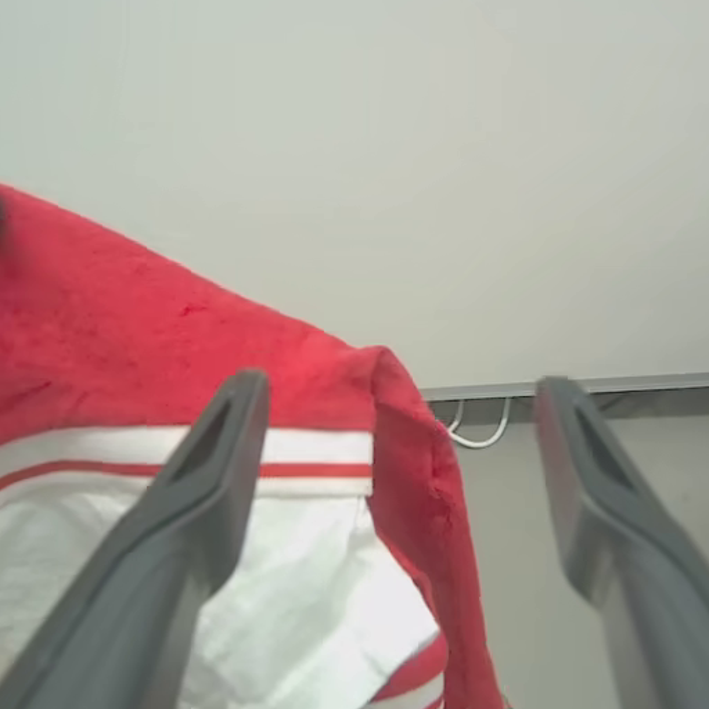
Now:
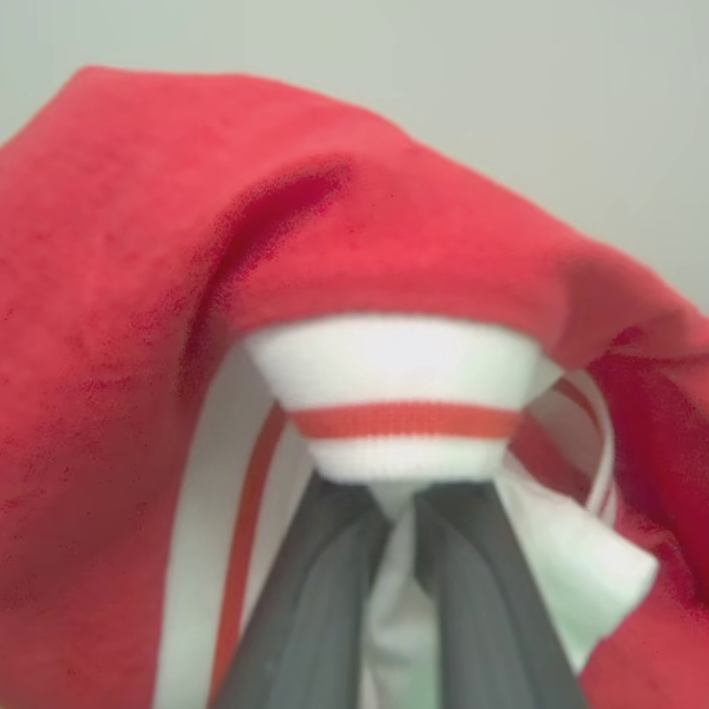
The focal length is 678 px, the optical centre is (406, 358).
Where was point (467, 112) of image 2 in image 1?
[424, 63]
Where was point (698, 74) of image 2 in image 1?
[643, 7]
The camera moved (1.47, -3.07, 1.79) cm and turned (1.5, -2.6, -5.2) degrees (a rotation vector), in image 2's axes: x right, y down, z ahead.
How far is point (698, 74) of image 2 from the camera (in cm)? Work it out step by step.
In image 1: (643, 7)
Lens distortion: small
Corrected for the turn = (643, 7) rotated by (-1.5, 2.6, 5.2) degrees = (705, 47)
Shift in y = 47 − 74 = -27 px
Pixels from centre = 47 − 358 = -311 px
Depth = (focal length × move down − pixels from centre × move ahead) ÷ shift = (678 × (-3.07) − (-311) × 1.79) ÷ (-27) = (-2081.46 − (-556.69)) ÷ (-27) = -1524.77 ÷ (-27) = 56.5 cm
